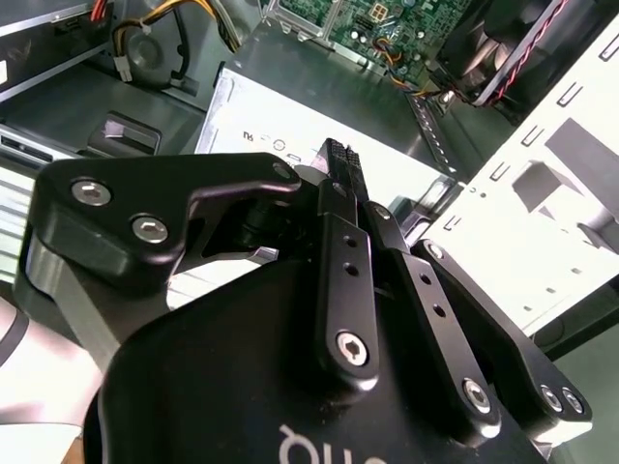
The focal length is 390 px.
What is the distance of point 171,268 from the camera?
76 mm

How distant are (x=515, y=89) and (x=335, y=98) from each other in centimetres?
9.5

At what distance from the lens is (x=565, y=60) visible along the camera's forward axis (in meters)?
0.168

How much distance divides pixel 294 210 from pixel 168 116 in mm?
251

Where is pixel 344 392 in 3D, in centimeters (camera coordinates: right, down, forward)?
(0.6, 2.7, 6.4)

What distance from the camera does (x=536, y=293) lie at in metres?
0.494

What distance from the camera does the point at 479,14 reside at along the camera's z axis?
23.7cm

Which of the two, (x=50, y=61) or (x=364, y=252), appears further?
(x=50, y=61)

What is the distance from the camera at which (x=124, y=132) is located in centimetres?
21.4

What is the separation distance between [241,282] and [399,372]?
1.51 inches

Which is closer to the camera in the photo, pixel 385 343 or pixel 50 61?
pixel 385 343

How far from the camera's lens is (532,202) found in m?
0.365

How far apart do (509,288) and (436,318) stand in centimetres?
46.8

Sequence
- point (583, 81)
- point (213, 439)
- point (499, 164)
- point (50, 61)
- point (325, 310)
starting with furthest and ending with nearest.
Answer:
1. point (50, 61)
2. point (499, 164)
3. point (583, 81)
4. point (325, 310)
5. point (213, 439)

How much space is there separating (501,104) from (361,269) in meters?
0.149

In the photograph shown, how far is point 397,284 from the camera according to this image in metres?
0.101

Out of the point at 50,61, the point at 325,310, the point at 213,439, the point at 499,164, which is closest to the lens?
the point at 213,439

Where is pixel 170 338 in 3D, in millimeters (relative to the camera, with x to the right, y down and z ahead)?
(-23, 18, 63)

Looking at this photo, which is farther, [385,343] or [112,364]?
[385,343]

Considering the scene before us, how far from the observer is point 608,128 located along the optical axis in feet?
1.139

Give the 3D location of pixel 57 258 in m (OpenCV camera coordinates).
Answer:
(-0.050, 0.006, 0.075)

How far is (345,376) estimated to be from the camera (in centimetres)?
6.4

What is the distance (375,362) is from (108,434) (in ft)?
0.142
